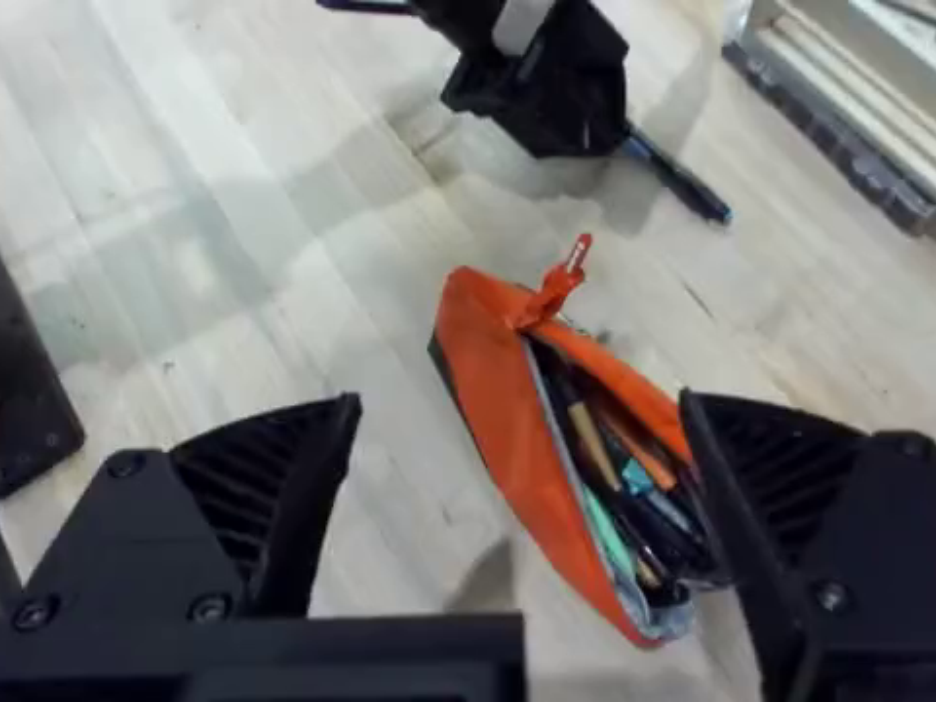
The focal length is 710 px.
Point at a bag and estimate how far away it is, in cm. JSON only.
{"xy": [550, 398], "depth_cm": 36.4}
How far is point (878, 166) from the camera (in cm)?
45.6
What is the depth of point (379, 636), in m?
0.097
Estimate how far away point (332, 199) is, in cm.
51.6
